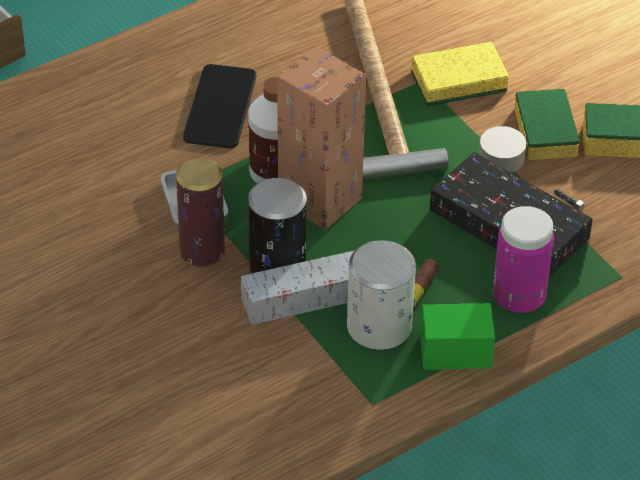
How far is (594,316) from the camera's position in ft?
7.855

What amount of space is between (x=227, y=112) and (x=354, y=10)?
0.794 ft

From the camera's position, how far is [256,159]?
2507mm

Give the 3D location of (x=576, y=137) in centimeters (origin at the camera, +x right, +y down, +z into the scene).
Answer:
(31.6, -12.6, 255.9)

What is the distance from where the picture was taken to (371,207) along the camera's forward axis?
2.510 meters

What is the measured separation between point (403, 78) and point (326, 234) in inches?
11.67

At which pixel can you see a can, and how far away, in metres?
(276,224), 2.337 metres

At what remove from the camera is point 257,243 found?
237.3 cm

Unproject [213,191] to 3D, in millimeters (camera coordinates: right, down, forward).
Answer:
(-121, -55, 2354)

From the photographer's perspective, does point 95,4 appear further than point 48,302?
Yes

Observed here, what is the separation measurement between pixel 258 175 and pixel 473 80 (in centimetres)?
31.4

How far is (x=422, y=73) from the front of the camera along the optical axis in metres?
2.637

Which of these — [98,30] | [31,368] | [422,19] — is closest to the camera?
[31,368]

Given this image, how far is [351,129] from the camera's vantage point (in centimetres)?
241.0

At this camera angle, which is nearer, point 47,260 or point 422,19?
point 47,260

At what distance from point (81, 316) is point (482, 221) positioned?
48.3cm

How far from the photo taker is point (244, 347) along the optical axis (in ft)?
7.732

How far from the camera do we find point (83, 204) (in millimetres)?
2510
